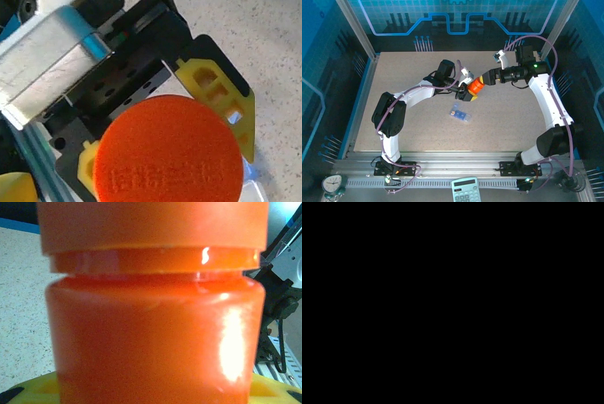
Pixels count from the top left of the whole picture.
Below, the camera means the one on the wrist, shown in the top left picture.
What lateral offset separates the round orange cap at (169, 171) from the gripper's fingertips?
Left 0.7 cm.
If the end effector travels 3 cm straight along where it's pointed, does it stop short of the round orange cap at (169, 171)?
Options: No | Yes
No
